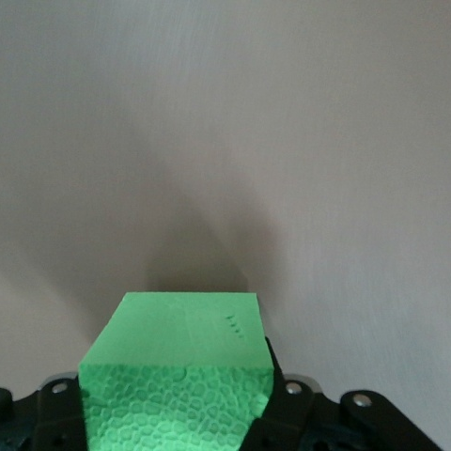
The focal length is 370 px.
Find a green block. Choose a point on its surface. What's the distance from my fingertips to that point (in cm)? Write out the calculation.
Where the fingertips would meet: at (186, 367), depth ~ 16.4 cm
Green block: at (176, 375), depth ~ 10.5 cm
Forward = object depth - fingertip depth = 10.5 - 16.4 = -5.9 cm
Right of the fingertips ~ 0.1 cm
Down from the fingertips ~ -2.0 cm
Straight-line distance = sqrt(forward**2 + right**2 + down**2) = sqrt((-5.9)**2 + 0.1**2 + (-2.0)**2) = 6.2 cm
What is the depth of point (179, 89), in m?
0.157
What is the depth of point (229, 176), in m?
0.163
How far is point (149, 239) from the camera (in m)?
0.171
